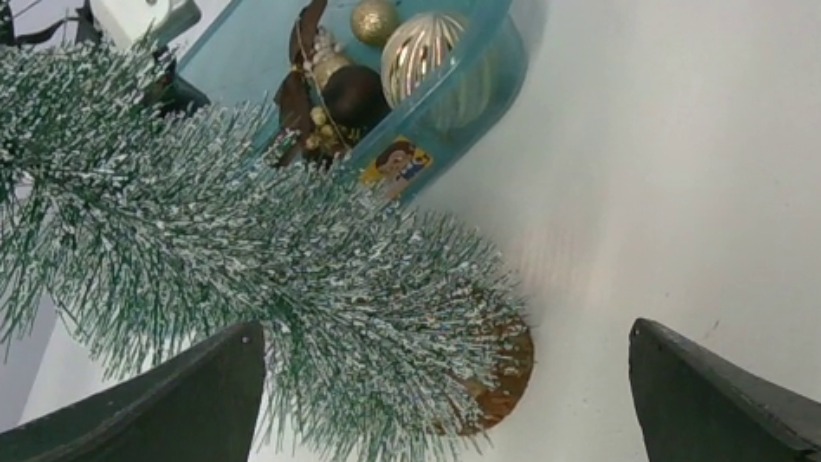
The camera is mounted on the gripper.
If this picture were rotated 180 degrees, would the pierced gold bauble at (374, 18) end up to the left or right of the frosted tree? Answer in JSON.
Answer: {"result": "left"}
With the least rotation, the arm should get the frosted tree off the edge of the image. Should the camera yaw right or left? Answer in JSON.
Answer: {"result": "right"}
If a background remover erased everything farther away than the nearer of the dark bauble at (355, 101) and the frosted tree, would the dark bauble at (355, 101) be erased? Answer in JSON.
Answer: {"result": "yes"}
